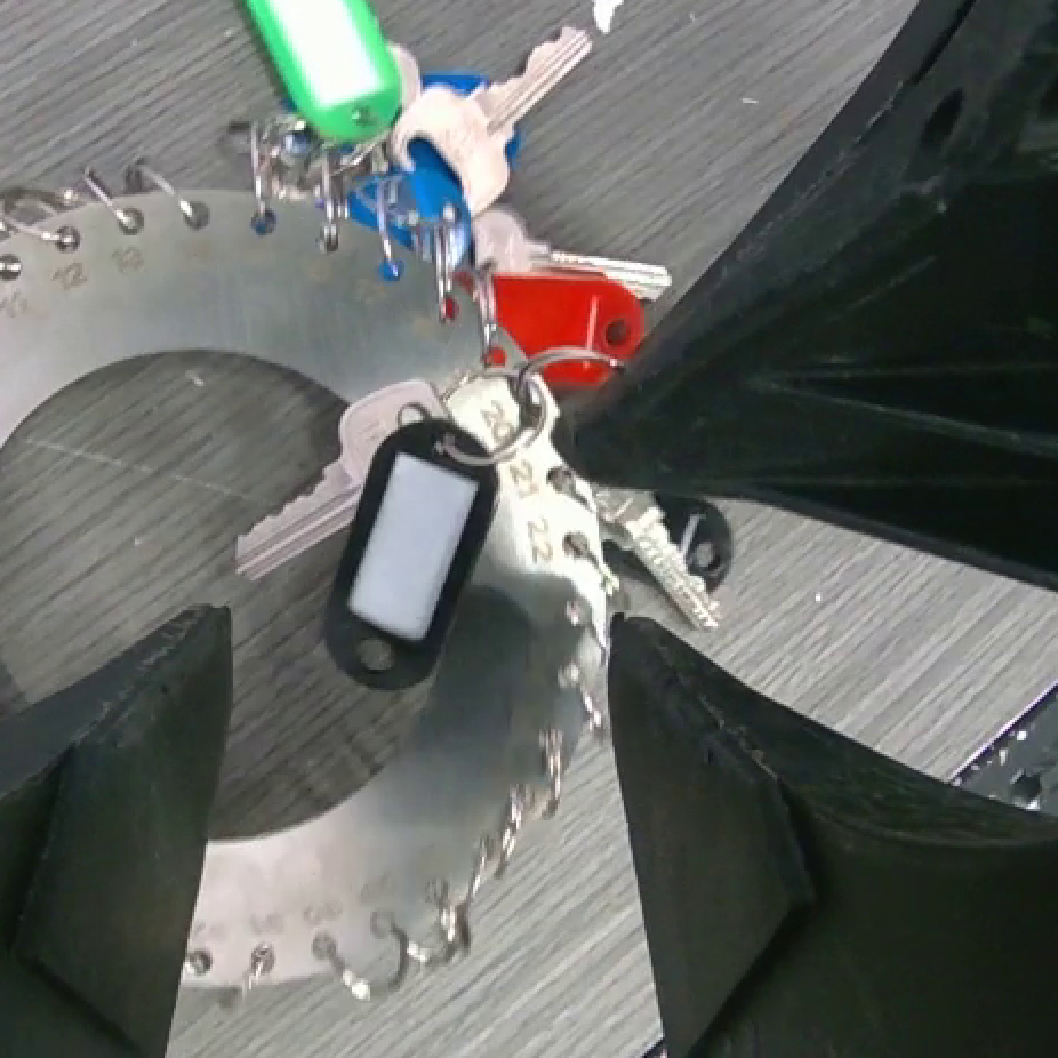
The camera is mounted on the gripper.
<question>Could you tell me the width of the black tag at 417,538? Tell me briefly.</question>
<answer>Best guess: 2.1 centimeters.</answer>
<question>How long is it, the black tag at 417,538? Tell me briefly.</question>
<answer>Probably 4.7 centimeters.</answer>
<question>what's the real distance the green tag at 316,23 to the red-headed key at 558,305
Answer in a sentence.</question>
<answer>It's about 6.8 centimeters.</answer>
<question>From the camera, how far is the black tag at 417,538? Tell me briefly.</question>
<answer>16.4 centimeters.</answer>
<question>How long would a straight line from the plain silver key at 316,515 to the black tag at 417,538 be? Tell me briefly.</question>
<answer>Best guess: 3.7 centimeters.</answer>
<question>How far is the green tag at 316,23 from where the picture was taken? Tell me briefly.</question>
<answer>Depth: 18.0 centimeters.</answer>
